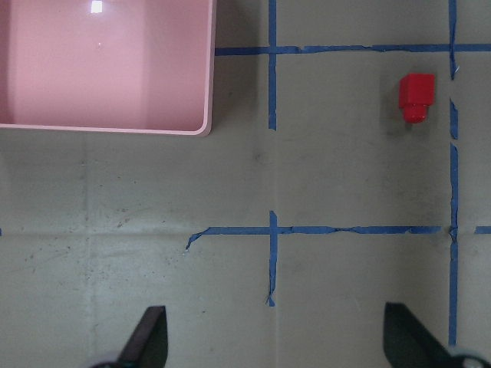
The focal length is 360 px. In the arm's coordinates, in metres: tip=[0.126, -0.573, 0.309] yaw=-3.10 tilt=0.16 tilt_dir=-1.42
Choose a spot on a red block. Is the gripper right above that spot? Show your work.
Red block: pixel (416, 88)
Spot straight below the gripper: (261, 238)
Error right in the picture ~ 0.194 m
Error up in the picture ~ 0.184 m
Picture right, in the arm's axes = (cos(yaw), sin(yaw)) = (cos(-3.10), sin(-3.10)) = (-0.999, -0.042)
Picture up, in the arm's axes = (-sin(yaw), cos(yaw)) = (0.042, -0.999)
Move = error right * picture right + error up * picture up = 0.194 * (-0.999, -0.042) + 0.184 * (0.042, -0.999) = (-0.186, -0.192) m
Target = tip + move = (0.126, -0.573) + (-0.186, -0.192) = (-0.060, -0.765) m
Distance to move = sqrt((-0.186)**2 + (-0.192)**2) = 0.267 m
Lined up (within 0.02 m)? 0.267 >= 0.02, so no
